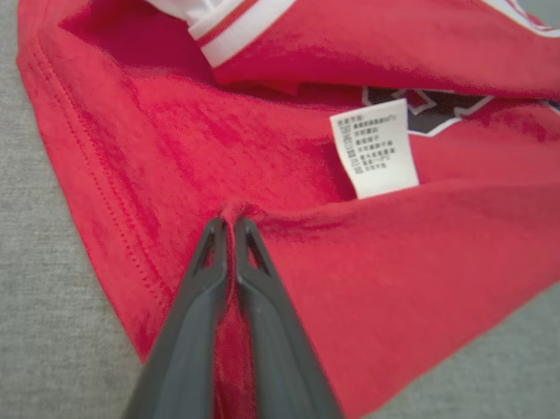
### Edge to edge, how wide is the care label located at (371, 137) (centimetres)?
3

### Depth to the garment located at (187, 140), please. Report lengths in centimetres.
13

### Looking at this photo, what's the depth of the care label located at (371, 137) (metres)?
0.11

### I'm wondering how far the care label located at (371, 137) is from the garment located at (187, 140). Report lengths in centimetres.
7

